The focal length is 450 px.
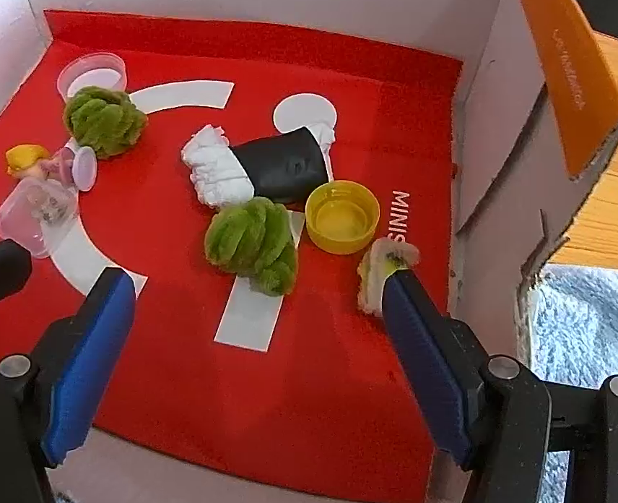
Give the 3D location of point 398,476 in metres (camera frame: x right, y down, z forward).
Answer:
(0.031, 0.077, 0.135)

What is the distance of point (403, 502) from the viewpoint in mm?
129

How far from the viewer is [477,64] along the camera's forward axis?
20.1cm

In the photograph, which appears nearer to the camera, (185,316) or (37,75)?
(185,316)

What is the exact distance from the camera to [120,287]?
0.348ft

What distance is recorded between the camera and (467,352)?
0.087 meters

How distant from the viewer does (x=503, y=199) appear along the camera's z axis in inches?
6.04

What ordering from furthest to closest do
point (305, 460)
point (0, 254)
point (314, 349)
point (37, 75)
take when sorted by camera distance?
point (37, 75)
point (314, 349)
point (305, 460)
point (0, 254)

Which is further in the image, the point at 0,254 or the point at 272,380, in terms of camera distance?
the point at 272,380

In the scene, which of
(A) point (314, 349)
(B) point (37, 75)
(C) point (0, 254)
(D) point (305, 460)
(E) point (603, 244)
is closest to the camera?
(C) point (0, 254)

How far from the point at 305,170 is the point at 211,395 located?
3.83 inches

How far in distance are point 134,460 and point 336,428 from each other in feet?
0.221

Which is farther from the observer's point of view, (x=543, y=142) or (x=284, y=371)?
(x=284, y=371)

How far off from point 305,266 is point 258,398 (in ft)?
0.185

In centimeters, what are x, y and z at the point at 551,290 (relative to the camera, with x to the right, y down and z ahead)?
(10.8, 2.2, 17.9)

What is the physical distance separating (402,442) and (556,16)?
0.143 metres

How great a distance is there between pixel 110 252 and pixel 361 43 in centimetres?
15.9

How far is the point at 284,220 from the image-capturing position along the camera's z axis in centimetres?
16.5

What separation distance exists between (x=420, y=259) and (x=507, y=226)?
0.146 feet

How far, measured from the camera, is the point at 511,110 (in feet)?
0.490

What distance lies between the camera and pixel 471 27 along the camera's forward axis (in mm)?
185

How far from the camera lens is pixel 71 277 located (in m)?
0.169

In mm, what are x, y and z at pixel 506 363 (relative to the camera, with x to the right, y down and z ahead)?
(40, 24, 83)
